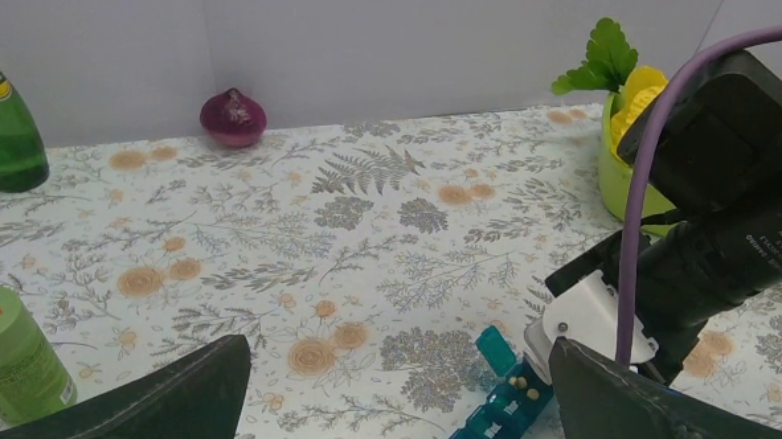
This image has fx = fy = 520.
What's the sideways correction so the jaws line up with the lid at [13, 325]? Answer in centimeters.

The left/right displacement of the lid at [13, 325] relative to the tool tip is 24.2 centimeters left.

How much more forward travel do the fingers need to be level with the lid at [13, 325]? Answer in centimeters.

The gripper's remaining advance to be level with the lid at [13, 325] is 10.2 centimeters.

